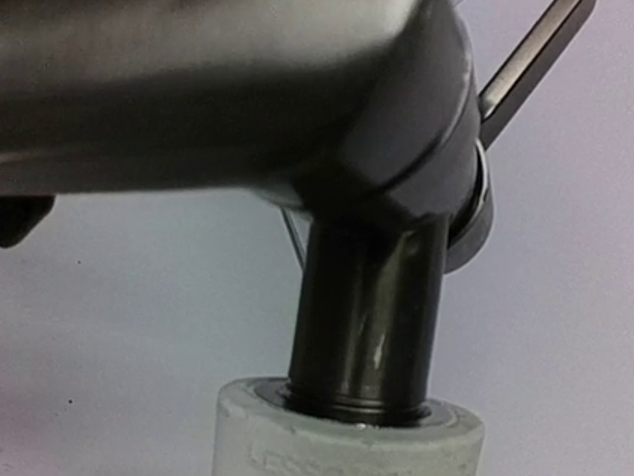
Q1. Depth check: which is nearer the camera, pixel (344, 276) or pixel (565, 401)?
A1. pixel (344, 276)

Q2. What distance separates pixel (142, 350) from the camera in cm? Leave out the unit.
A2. 46.8

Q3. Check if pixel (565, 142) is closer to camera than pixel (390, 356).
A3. no

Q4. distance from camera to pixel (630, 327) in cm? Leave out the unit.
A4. 51.9

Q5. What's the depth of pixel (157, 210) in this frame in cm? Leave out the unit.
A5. 61.2

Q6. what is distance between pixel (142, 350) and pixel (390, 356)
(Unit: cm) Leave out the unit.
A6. 44.7

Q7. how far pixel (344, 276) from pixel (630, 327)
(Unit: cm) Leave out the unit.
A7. 58.4

